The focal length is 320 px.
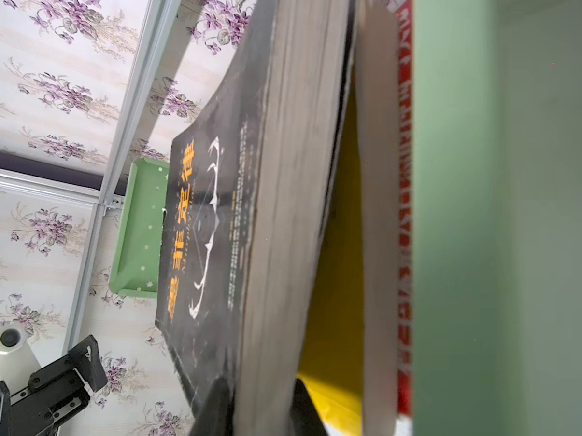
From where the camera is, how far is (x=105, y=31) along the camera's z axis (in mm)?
451

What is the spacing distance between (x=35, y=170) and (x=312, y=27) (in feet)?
3.310

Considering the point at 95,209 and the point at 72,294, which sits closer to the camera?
the point at 72,294

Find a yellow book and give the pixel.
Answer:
(335, 273)

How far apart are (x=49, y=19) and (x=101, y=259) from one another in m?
0.598

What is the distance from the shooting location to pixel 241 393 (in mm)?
71

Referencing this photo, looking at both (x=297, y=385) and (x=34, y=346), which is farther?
(x=34, y=346)

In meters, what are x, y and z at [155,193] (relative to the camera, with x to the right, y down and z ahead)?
(-0.216, -0.037, 0.490)

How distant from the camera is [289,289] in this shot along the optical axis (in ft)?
0.250

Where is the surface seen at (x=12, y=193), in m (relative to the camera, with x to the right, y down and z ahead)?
(-0.728, -0.059, 0.761)

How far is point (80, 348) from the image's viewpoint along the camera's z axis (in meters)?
0.426

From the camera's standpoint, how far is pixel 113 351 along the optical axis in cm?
82.8

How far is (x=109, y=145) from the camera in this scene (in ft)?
2.454

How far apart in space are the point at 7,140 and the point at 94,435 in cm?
71.8

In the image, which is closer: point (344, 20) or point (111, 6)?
point (344, 20)

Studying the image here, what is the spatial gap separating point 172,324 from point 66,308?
32.11 inches

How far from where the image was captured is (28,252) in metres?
0.760

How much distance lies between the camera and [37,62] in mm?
504
